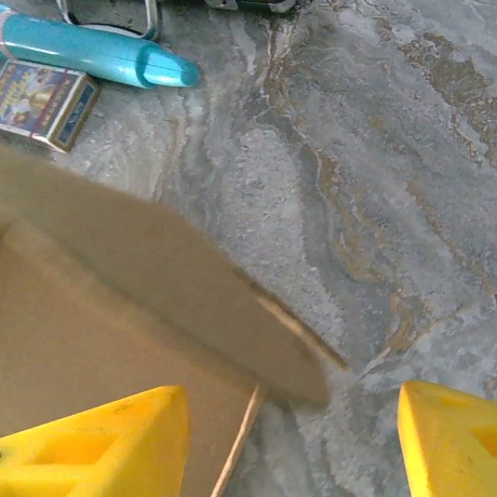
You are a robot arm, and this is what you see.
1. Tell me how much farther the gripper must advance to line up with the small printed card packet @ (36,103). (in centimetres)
approximately 26.3 centimetres
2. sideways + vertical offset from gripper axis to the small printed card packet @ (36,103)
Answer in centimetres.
19.1 centimetres to the left; 3.4 centimetres up
